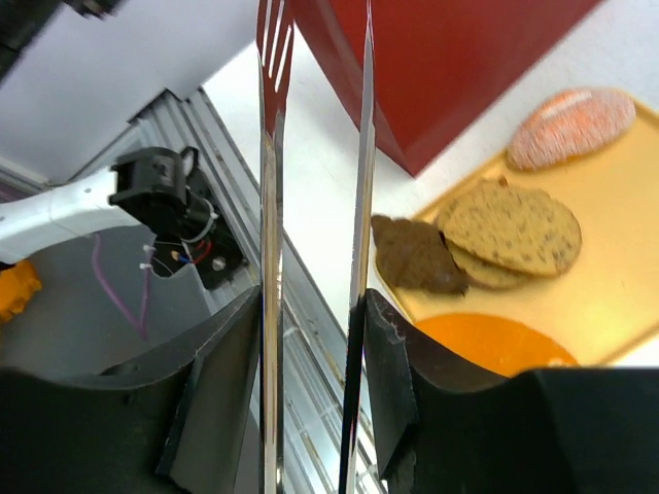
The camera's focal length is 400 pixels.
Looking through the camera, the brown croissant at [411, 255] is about 38.4 cm away.
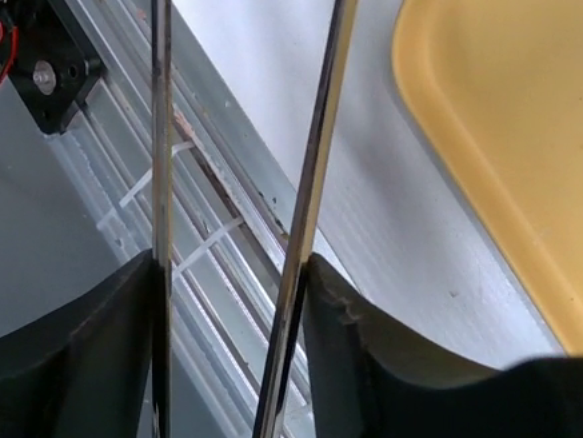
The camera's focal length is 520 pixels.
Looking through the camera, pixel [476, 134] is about 18.4 cm away.
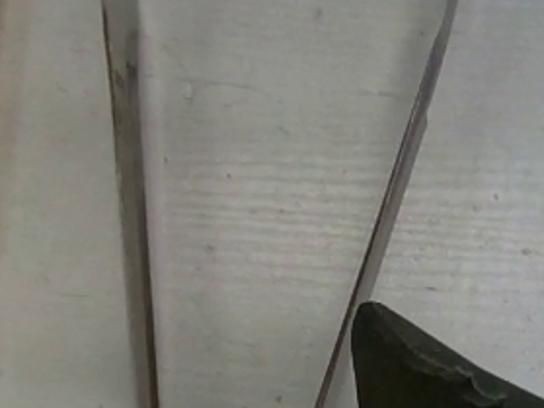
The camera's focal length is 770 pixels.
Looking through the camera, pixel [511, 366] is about 22.7 cm away.
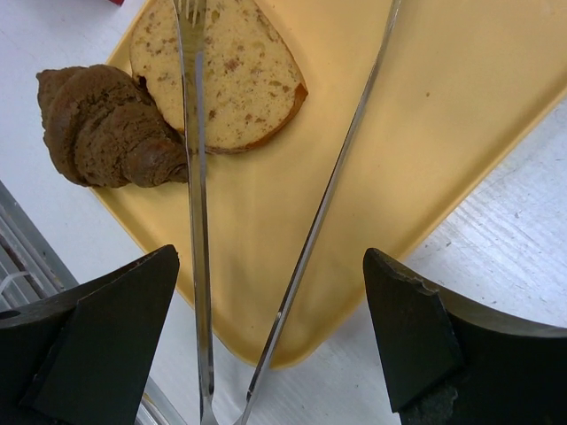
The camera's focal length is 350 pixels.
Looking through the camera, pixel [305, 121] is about 19.8 cm away.
